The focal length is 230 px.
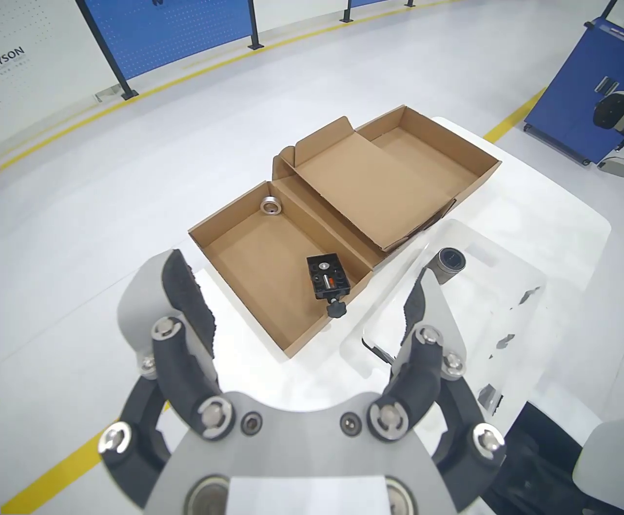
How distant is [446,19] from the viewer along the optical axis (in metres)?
2.824

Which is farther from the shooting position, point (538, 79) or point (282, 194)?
point (538, 79)

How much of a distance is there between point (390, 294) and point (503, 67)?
3.325 meters

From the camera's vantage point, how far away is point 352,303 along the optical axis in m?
0.459

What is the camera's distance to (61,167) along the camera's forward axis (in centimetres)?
153.4

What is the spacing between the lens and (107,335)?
1.041 meters

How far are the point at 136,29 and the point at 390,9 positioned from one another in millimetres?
3216

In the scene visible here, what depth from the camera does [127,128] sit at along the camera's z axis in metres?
1.700

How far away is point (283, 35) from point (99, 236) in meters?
2.726

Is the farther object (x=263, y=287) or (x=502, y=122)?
(x=502, y=122)

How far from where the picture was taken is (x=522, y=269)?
396mm

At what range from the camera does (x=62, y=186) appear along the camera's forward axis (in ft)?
4.780

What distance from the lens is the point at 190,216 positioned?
1.336 m

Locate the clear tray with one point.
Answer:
[486, 292]

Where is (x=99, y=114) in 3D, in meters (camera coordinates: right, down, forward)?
(-1.677, -1.197, 1.790)

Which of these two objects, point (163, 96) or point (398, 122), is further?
point (163, 96)

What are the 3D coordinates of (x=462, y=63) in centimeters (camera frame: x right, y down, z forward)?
(162.4, -199.7, 219.0)

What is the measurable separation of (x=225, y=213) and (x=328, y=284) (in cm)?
27.3
